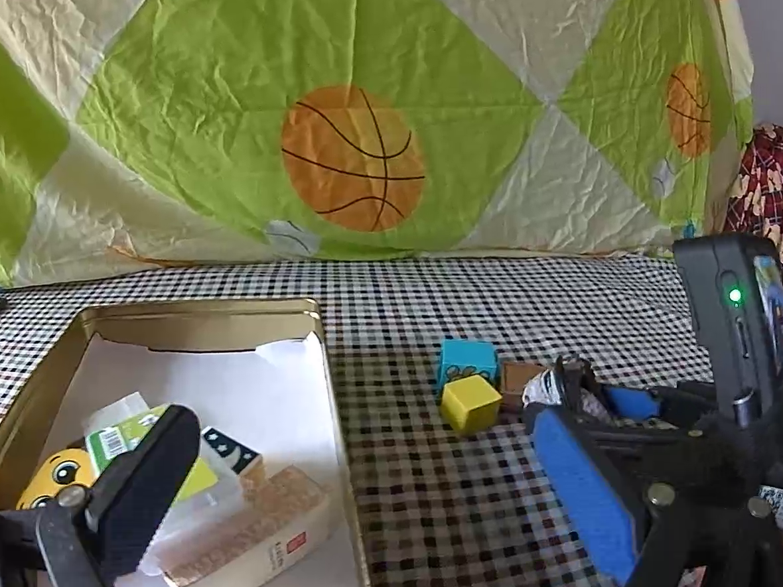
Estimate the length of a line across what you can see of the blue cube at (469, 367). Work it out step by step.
True span ≈ 4.1 cm
Opposite edges: (438, 367), (497, 367)
Apparent span = 497 − 438 = 59 px
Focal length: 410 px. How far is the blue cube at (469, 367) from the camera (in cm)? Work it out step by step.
Distance from the camera = focal length × true span ÷ apparent span = 410 × 4.1 ÷ 59 = 28.5 cm
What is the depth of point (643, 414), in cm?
18.3
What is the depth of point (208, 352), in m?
0.30
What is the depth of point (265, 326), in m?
0.30
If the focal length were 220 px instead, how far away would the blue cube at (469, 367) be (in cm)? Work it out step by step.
Distance from the camera = focal length × true span ÷ apparent span = 220 × 4.1 ÷ 59 = 15.3 cm
